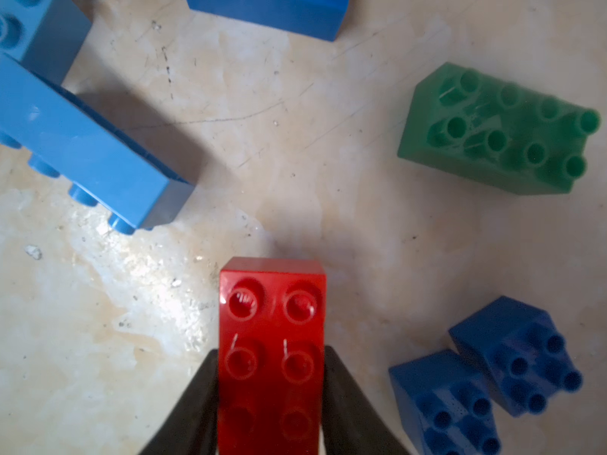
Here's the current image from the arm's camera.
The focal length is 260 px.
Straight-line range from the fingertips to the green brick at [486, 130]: 119 mm.
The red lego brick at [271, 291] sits 37 mm from the gripper's fingertips.
